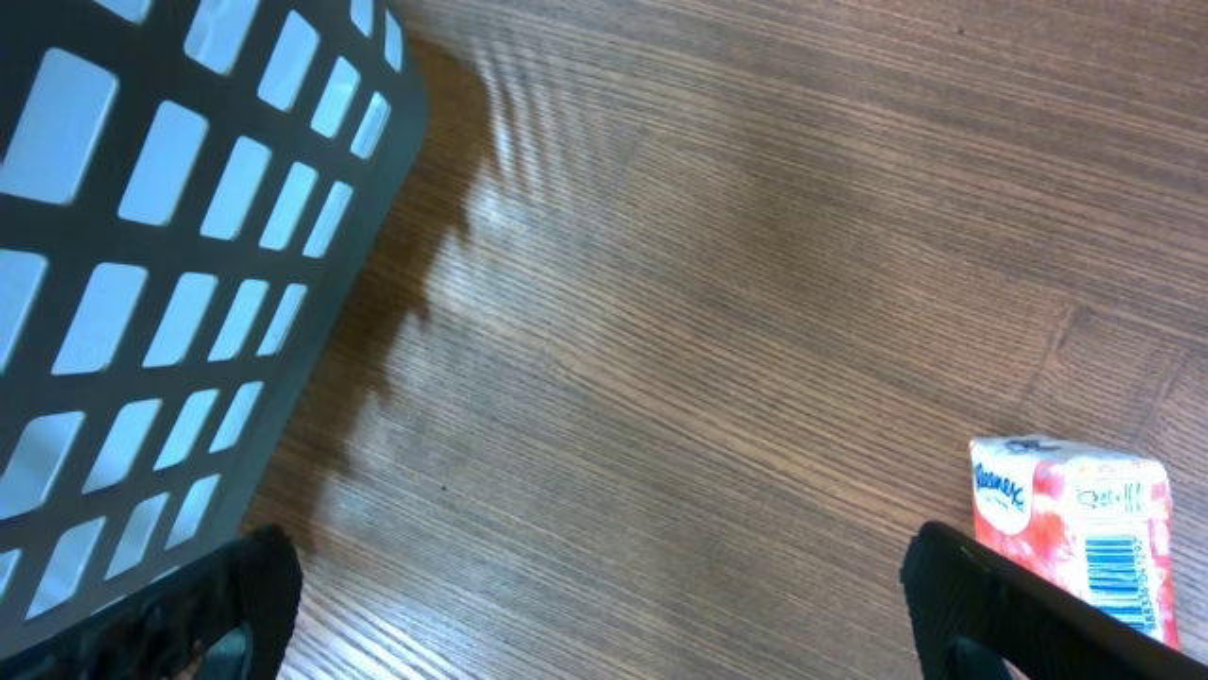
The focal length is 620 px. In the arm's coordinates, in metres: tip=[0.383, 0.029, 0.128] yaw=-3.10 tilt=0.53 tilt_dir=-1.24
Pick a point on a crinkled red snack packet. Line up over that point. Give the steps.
Crinkled red snack packet: at (1071, 499)
Spot straight below the gripper: (664, 450)
Gap right in the picture ~ 0.113 m
Gap up in the picture ~ -0.004 m
Picture right, in the arm's axes = (cos(yaw), sin(yaw)) = (cos(-3.10), sin(-3.10)) = (-0.999, -0.042)
Picture up, in the arm's axes = (-sin(yaw), cos(yaw)) = (0.042, -0.999)
Move = gap right * picture right + gap up * picture up = 0.113 * (-0.999, -0.042) + (-0.004) * (0.042, -0.999) = (-0.113, -0.001) m
New position = tip + move = (0.383, 0.029) + (-0.113, -0.001) = (0.270, 0.028) m
Distance to move = sqrt((-0.113)**2 + (-0.001)**2) = 0.113 m
Lined up already (within 0.02 m)? 0.113 >= 0.02, so no
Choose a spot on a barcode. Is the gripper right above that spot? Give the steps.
Barcode: at (1118, 575)
Spot straight below the gripper: (664, 450)
Gap right in the picture ~ 0.123 m
Gap up in the picture ~ -0.023 m
Picture right, in the arm's axes = (cos(yaw), sin(yaw)) = (cos(-3.10), sin(-3.10)) = (-0.999, -0.042)
Picture up, in the arm's axes = (-sin(yaw), cos(yaw)) = (0.042, -0.999)
Move = gap right * picture right + gap up * picture up = 0.123 * (-0.999, -0.042) + (-0.023) * (0.042, -0.999) = (-0.124, 0.018) m
New position = tip + move = (0.383, 0.029) + (-0.124, 0.018) = (0.259, 0.047) m
Distance to move = sqrt((-0.124)**2 + 0.018**2) = 0.125 m
Lined up (within 0.02 m)? 0.125 >= 0.02, so no
